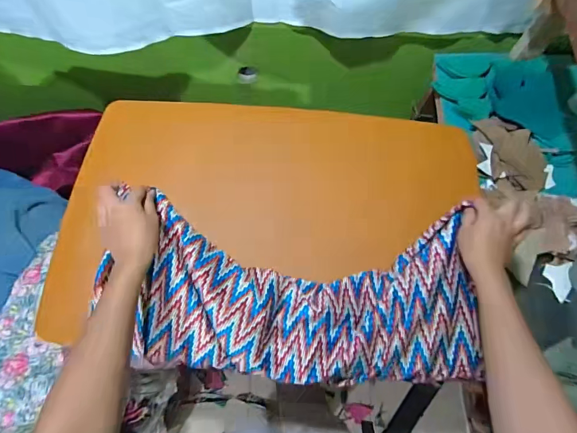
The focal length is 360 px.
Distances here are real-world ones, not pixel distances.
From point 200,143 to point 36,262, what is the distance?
15.66 inches

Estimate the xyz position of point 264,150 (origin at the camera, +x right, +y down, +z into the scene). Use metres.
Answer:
(-0.055, -0.154, 0.831)

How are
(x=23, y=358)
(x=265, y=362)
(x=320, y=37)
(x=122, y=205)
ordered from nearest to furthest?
(x=122, y=205), (x=265, y=362), (x=23, y=358), (x=320, y=37)

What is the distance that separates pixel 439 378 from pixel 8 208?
2.991ft

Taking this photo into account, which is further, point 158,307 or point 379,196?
point 379,196

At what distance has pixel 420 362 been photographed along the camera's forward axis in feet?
1.802

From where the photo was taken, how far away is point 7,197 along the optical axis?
0.799m

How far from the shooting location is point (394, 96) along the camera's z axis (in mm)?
1140

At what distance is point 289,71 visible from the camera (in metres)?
1.137

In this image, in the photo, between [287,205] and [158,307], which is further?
[287,205]

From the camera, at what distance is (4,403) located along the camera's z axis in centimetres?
61.9

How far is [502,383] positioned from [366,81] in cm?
97.2

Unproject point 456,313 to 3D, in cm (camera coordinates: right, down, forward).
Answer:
(25.8, 14.9, 55.1)

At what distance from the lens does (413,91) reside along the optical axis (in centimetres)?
111.2

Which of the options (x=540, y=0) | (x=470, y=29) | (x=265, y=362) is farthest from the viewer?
(x=470, y=29)

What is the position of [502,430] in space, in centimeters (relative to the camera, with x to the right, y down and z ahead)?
(21.1, 21.1, 35.3)

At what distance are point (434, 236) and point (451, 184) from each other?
22.4 cm

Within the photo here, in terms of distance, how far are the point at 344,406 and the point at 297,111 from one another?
0.984 m

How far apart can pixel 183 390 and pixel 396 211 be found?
2.990ft

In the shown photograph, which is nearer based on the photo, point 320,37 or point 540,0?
point 540,0

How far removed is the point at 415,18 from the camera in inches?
35.05

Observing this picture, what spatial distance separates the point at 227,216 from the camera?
32.43 inches

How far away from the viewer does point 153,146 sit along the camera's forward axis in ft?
2.394
